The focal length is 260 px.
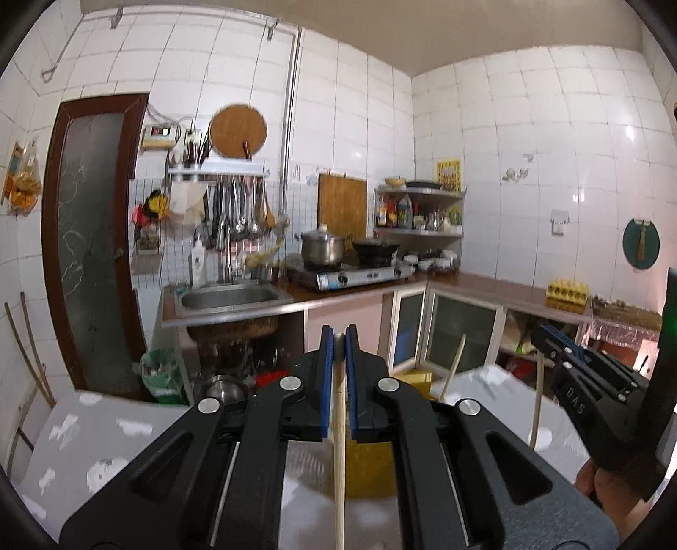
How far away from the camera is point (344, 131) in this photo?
5.837 feet

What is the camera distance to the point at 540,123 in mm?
1265

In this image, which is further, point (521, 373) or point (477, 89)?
point (477, 89)

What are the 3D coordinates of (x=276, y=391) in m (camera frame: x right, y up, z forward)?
(-0.019, -0.037, 0.072)

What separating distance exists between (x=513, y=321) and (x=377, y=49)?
2384 mm

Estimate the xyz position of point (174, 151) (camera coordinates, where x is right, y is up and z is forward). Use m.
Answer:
(-0.887, 0.638, 1.110)

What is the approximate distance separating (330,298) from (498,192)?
1545 millimetres

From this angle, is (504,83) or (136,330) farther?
(504,83)

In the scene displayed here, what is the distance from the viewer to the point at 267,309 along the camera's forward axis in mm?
1006

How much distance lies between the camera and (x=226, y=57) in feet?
3.764

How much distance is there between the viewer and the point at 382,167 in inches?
81.22

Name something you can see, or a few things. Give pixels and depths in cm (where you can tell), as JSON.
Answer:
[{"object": "brown door", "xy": [93, 237]}, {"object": "wok", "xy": [376, 251], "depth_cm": 157.8}, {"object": "sink", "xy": [231, 298]}, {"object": "egg tray", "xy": [567, 292]}, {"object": "pale wooden chopstick", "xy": [339, 444]}, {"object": "yellow container", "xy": [372, 470], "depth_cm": 23.4}]

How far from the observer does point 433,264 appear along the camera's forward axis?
1.932 m

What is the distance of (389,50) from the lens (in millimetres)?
1690

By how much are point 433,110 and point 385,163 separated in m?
0.783

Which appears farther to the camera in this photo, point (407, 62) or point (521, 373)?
point (407, 62)

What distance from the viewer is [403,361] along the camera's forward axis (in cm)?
167.2

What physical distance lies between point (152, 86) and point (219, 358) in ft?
5.528
